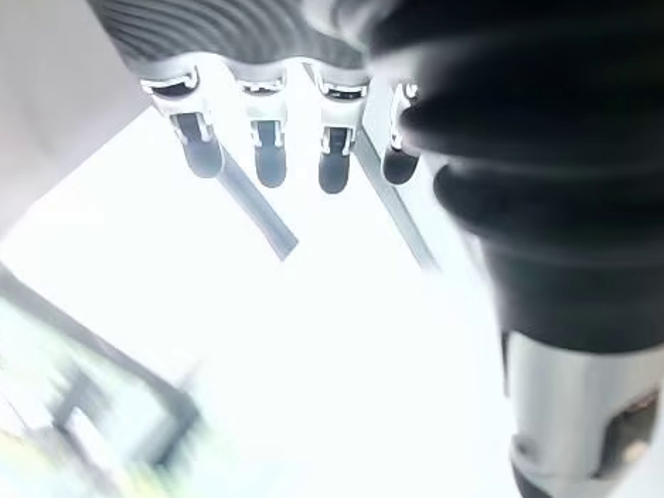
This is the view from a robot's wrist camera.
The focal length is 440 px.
the surface at (419,149) camera depth (m): 0.074
spatial distance the surface at (419,149) to the surface at (598,229) (m): 0.029
range to the surface at (469,136) (m): 0.065
nearer of the surface at (538,487) and the surface at (598,229): surface at (598,229)
